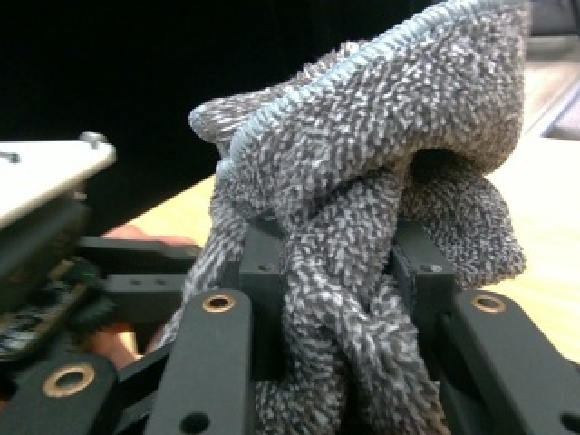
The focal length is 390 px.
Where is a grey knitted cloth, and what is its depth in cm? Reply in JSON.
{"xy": [365, 145], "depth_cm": 7.8}
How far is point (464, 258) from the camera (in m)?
0.101
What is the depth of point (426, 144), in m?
0.081
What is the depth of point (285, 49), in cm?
125.4
